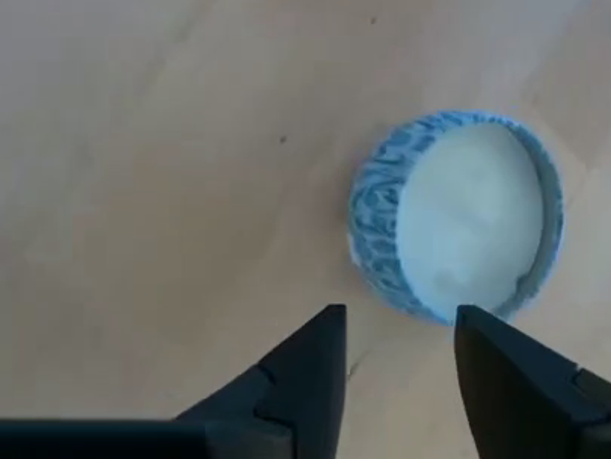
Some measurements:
Of the blue-patterned wall at x=380, y=212 and the point at x=338, y=11, the one with the larger depth is the point at x=338, y=11.
By my estimate, the point at x=501, y=240 is 5.7 inches from the camera.
The real-world distance between the point at x=127, y=82 and the blue-patterned wall at x=380, y=212 is approximately 3.0 inches.
From the lens, the point at x=89, y=322 is about 5.5 inches away.
From the viewpoint of this photo, the point at x=36, y=251 is 5.3 inches away.
